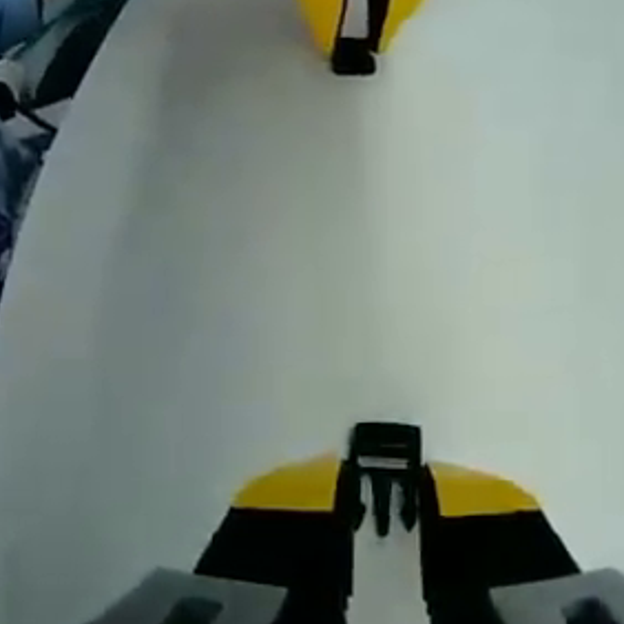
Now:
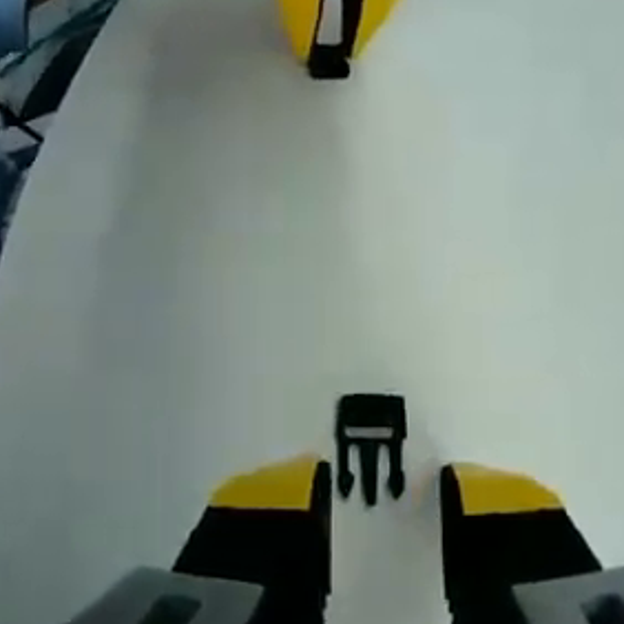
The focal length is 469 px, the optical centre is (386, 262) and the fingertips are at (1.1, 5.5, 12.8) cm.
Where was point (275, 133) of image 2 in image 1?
[295, 132]
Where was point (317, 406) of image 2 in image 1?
[335, 410]
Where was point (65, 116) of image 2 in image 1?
[80, 106]
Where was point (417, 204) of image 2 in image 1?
[440, 211]
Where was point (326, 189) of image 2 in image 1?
[346, 192]
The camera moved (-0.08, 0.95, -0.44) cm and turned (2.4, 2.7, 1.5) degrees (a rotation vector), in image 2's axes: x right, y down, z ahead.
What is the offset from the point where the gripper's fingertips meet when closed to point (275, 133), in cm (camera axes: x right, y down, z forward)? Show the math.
In image 1: (295, 132)
Lens distortion: small
With the camera's turn undone = (295, 132) rotated by (-2.4, -2.7, -1.5) degrees = (270, 154)
Disparity in y = 154 − 133 = 21 px
Pixels from centre = 154 − 262 = -108 px
Depth = (focal length × move down − pixels from centre × move ahead) / disparity = (469 × 0.95 − (-108) × (-0.44)) / 21 = (445.55 − 47.52) / 21 = 398.03 / 21 = 19.0 cm
Right of the camera ≈ -4.7 cm
Down from the camera ≈ -5.5 cm
From the fingertips = (right, down, depth) − fingertips = (-4.7, -5.5, 19.0) − (1.1, 5.5, 12.8) = (-5.8, -11.0, 6.2) cm
Would the fingertips close on that exact spot? no
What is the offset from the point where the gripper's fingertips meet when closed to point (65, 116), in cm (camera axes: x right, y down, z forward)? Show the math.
In image 1: (80, 106)
Lens distortion: too large to triangulate
Depth by eye ≈ 20.0 cm
Right of the camera ≈ -17.3 cm
Down from the camera ≈ -7.9 cm
From the fingertips = (right, down, depth) − fingertips = (-17.3, -7.9, 20.0) − (1.1, 5.5, 12.8) = (-18.4, -13.4, 7.2) cm
Would the fingertips close on that exact spot? no
